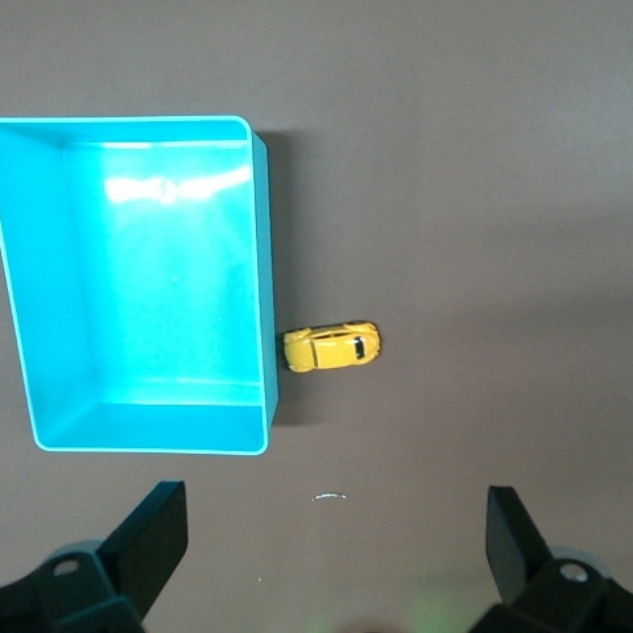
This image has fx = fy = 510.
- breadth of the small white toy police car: small white toy police car not visible
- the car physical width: 4.8 cm
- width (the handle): not in view
